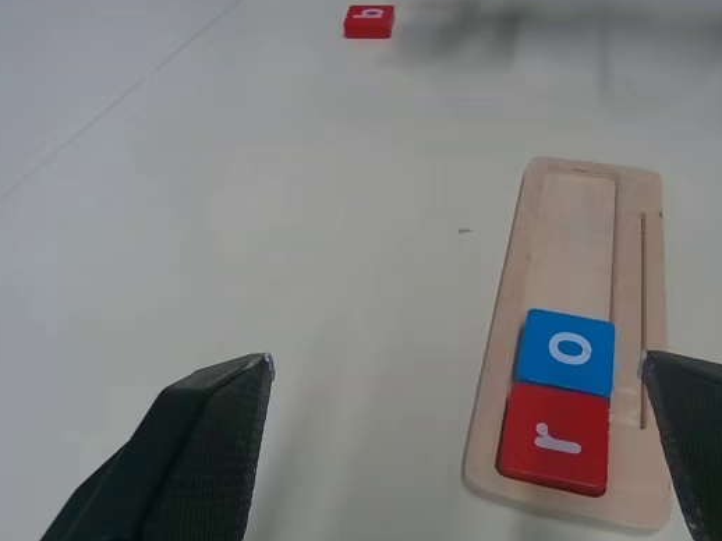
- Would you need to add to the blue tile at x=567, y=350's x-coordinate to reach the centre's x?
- No
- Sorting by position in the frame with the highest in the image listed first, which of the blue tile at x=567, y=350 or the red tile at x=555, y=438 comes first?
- The blue tile
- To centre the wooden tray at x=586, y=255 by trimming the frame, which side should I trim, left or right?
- Left
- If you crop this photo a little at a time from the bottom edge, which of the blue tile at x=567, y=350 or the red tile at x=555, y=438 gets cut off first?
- The red tile
